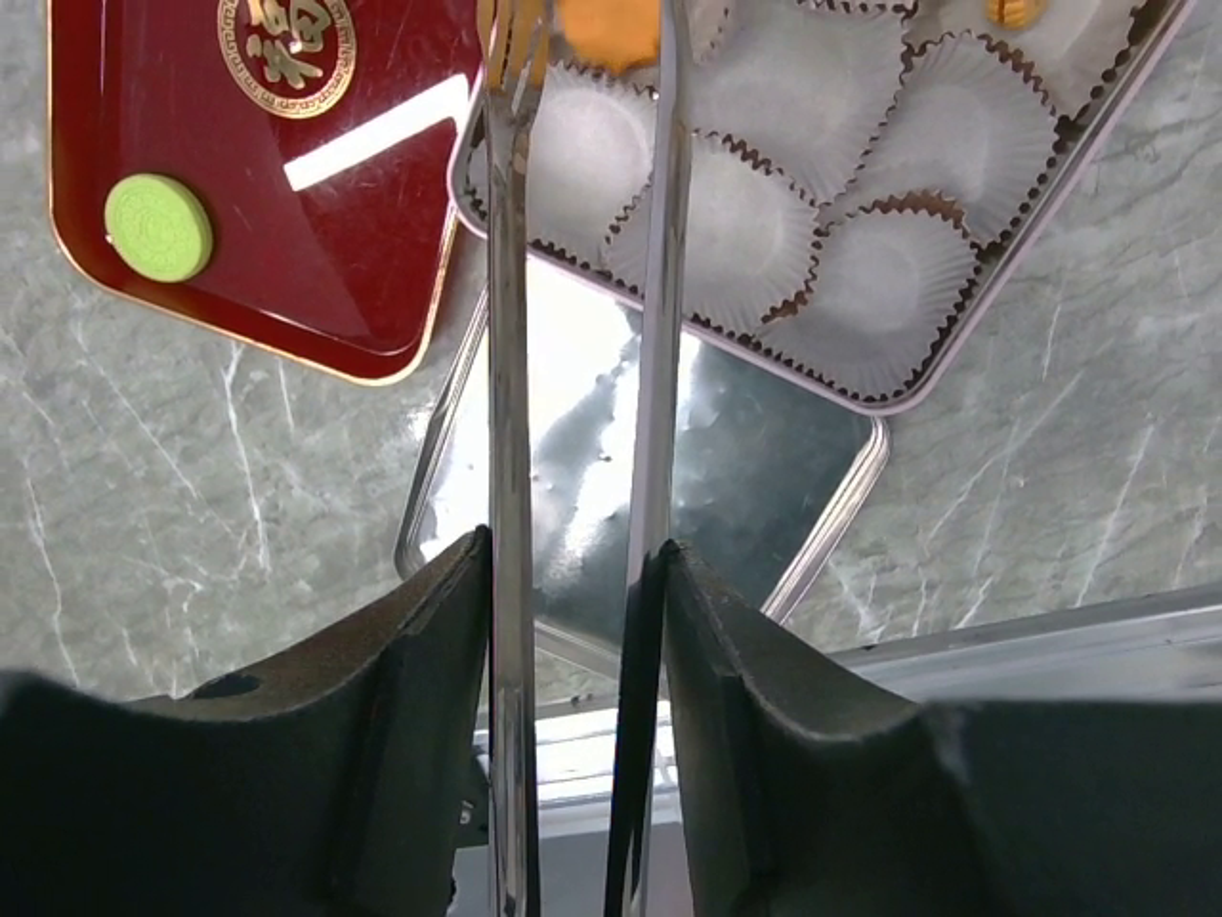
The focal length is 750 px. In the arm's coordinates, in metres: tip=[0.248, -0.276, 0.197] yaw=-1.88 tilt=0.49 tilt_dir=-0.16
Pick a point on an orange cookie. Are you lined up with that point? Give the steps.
Orange cookie: pixel (613, 37)
Going straight down, the gripper lands at: (635, 337)
Error right in the image ~ -0.008 m
Error up in the image ~ 0.111 m
Image right, in the arm's axes = (cos(yaw), sin(yaw)) = (cos(-1.88), sin(-1.88)) = (-0.304, -0.953)
Image up, in the arm's axes = (-sin(yaw), cos(yaw)) = (0.953, -0.304)
Move = error right * image right + error up * image up = -0.008 * (-0.304, -0.953) + 0.111 * (0.953, -0.304) = (0.108, -0.026) m
Goal = tip + move = (0.248, -0.276) + (0.108, -0.026) = (0.356, -0.302) m
Distance to move = sqrt(0.108**2 + (-0.026)**2) = 0.111 m
Lined up (within 0.02 m)? 0.111 >= 0.02, so no
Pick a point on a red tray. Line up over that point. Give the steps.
Red tray: pixel (316, 176)
Going straight down, the gripper lands at: (635, 337)
Error right in the image ~ -0.133 m
Error up in the image ~ 0.065 m
Image right, in the arm's axes = (cos(yaw), sin(yaw)) = (cos(-1.88), sin(-1.88)) = (-0.304, -0.953)
Image up, in the arm's axes = (-sin(yaw), cos(yaw)) = (0.953, -0.304)
Move = error right * image right + error up * image up = -0.133 * (-0.304, -0.953) + 0.065 * (0.953, -0.304) = (0.102, 0.107) m
Goal = tip + move = (0.248, -0.276) + (0.102, 0.107) = (0.350, -0.169) m
Distance to move = sqrt(0.102**2 + 0.107**2) = 0.148 m
Lined up before the move (within 0.02 m)? 0.148 >= 0.02, so no
